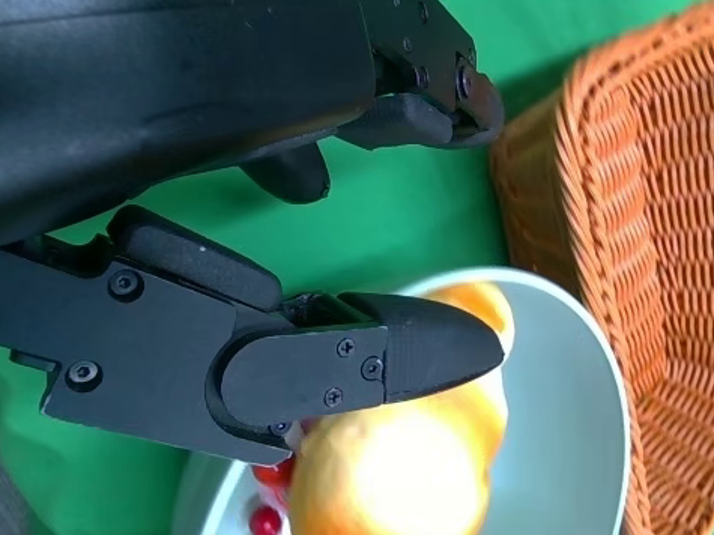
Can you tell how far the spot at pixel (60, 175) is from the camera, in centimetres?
6.8 cm
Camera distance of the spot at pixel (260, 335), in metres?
0.110 m
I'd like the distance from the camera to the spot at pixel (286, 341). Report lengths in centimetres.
11.1 cm
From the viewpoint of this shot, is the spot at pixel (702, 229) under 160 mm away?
nope
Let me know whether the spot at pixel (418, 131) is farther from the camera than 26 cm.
nope
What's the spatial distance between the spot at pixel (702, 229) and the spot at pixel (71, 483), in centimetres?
38.3 cm
